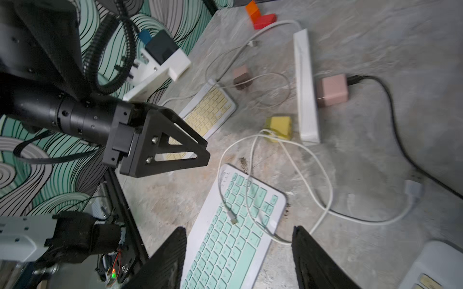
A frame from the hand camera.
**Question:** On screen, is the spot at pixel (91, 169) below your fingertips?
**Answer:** No.

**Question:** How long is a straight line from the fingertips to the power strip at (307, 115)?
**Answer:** roughly 8.9 inches

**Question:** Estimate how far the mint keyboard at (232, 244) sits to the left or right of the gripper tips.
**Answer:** It's 0.3 inches left.

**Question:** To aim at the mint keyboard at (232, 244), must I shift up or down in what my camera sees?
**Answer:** It's down.

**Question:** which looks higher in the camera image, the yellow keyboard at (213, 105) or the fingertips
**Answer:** In the camera image, the yellow keyboard at (213, 105) appears higher than the fingertips.

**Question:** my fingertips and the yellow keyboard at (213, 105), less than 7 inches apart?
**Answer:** no

